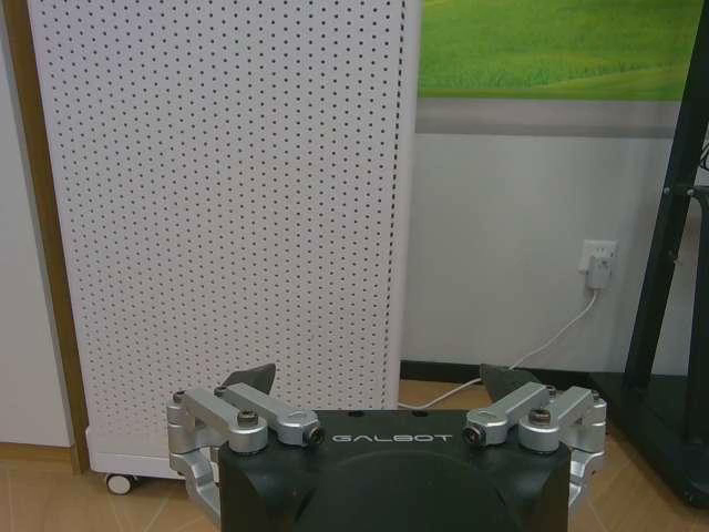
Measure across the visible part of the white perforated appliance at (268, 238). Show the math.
Actual span ≈ 54.0 cm
Edges: (63, 238), (406, 238)
Apparent span = 406 - 63 = 343 px
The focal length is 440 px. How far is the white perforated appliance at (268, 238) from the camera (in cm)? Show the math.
Depth = focal length · actual span / apparent span = 440 · 54.0 / 343 = 69.3 cm
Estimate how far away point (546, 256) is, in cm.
115.6
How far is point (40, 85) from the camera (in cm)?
69.2
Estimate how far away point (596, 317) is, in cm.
118.6
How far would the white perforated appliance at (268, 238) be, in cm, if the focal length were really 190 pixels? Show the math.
Depth = focal length · actual span / apparent span = 190 · 54.0 / 343 = 29.9 cm
